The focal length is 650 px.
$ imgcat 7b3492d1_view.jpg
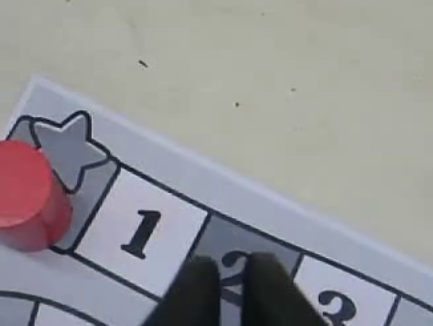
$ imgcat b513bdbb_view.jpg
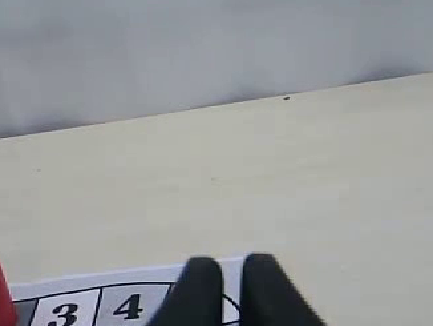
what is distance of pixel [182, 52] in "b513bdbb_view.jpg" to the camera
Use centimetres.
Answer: I'd say 71.1cm.
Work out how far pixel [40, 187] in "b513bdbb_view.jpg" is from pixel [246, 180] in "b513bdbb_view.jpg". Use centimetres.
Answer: approx 19.2cm
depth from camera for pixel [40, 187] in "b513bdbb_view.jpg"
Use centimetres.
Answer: I'd estimate 60.7cm.
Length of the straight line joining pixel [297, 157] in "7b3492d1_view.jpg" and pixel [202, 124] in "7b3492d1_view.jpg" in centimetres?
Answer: 4.7cm or so.
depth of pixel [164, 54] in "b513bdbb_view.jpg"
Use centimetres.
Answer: 70.9cm or so.
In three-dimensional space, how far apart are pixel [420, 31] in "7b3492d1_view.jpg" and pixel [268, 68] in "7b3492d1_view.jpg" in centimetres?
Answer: Looks like 8.2cm.
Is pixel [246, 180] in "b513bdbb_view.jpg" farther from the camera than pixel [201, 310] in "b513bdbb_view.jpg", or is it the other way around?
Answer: Pixel [246, 180] in "b513bdbb_view.jpg" is farther.
